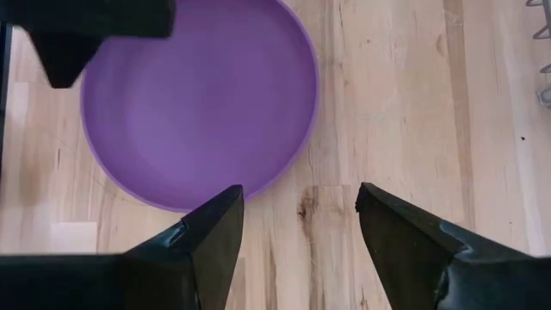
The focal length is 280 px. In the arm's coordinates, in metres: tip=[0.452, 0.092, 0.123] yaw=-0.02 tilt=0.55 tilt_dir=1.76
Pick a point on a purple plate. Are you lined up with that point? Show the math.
Purple plate: pixel (200, 98)
Spot straight below the gripper: (307, 205)
Error right in the picture ≈ -0.092 m
Error up in the picture ≈ 0.091 m
Picture right, in the arm's axes = (cos(yaw), sin(yaw)) = (cos(-0.02), sin(-0.02)) = (1.000, -0.020)
Picture up, in the arm's axes = (-sin(yaw), cos(yaw)) = (0.020, 1.000)
Move = error right × picture right + error up × picture up = -0.092 × (1.000, -0.020) + 0.091 × (0.020, 1.000) = (-0.090, 0.093) m
New position = tip + move = (0.452, 0.092) + (-0.090, 0.093) = (0.362, 0.185) m
Length of the move = √((-0.090)² + 0.093²) = 0.129 m
Lined up (within 0.02 m)? 0.129 ≥ 0.02, so no
